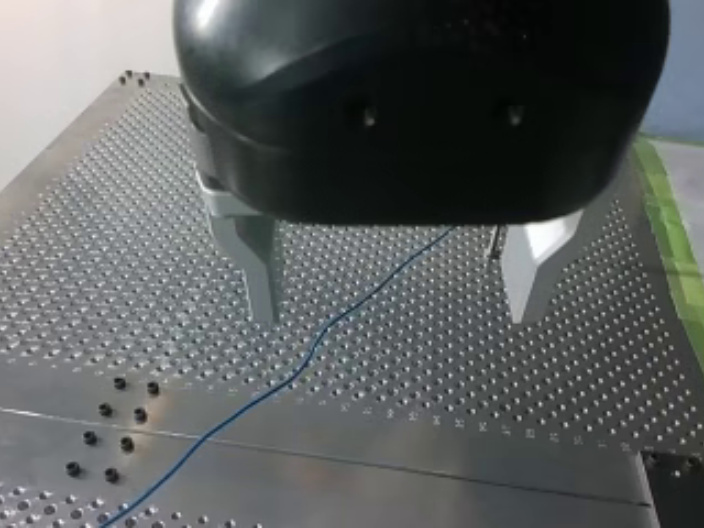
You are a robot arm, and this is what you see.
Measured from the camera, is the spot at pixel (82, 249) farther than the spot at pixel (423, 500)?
yes
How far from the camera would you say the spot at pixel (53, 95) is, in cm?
167.9 centimeters
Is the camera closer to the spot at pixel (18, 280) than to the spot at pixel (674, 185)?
yes
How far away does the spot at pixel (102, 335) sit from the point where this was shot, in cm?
62.7 centimeters
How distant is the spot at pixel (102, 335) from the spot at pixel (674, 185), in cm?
77.2 centimeters
